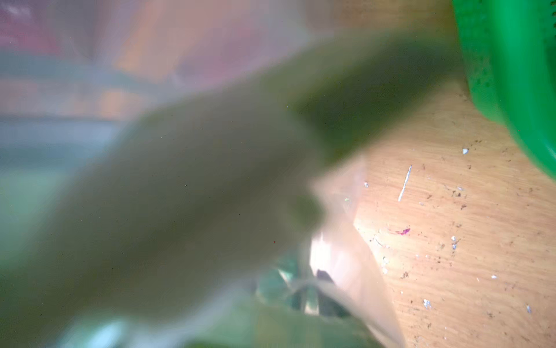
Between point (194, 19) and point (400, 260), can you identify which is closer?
point (400, 260)

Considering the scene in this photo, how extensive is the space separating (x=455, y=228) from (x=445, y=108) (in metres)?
0.10

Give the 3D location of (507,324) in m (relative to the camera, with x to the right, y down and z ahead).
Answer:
(0.198, 0.124, 0.170)

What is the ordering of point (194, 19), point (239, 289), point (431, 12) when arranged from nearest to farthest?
point (239, 289)
point (431, 12)
point (194, 19)

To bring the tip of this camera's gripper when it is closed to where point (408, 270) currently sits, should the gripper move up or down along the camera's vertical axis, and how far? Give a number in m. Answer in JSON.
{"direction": "down", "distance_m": 0.037}

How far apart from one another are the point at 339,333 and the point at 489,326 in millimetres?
218

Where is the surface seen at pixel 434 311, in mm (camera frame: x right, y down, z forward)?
(146, 124, 186)

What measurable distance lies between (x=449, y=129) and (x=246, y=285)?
18.8 centimetres

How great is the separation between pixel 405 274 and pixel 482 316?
69mm

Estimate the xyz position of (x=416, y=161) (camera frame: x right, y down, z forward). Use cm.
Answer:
(11.8, -0.9, 17.0)

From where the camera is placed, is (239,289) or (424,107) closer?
(239,289)

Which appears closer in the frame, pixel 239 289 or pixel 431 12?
pixel 239 289

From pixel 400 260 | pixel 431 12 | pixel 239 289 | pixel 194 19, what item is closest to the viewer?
pixel 239 289

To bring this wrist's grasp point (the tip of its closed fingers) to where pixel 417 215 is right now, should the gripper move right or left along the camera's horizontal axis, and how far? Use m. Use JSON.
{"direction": "right", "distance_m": 0.123}

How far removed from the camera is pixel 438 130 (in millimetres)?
162

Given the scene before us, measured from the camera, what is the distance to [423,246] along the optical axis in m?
0.18

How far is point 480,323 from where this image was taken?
17.6cm

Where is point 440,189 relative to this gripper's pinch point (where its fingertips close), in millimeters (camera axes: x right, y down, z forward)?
(137, -37, 73)

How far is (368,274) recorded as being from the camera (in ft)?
0.65

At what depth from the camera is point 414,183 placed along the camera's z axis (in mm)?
174

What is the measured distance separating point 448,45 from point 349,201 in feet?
0.46

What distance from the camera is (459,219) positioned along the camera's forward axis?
16.8 centimetres

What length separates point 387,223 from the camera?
0.19m

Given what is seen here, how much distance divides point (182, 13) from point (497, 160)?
0.32 m

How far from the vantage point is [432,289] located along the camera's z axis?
0.601 feet

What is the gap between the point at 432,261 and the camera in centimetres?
18.0

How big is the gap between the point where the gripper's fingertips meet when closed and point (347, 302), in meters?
0.15
